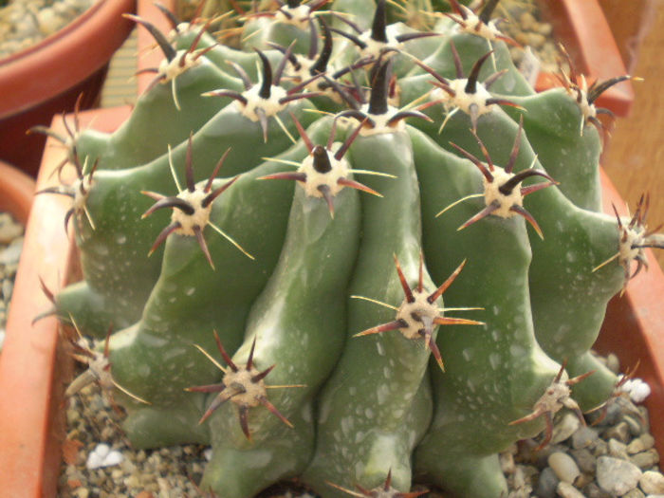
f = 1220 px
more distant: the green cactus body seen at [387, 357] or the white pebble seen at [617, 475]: the white pebble
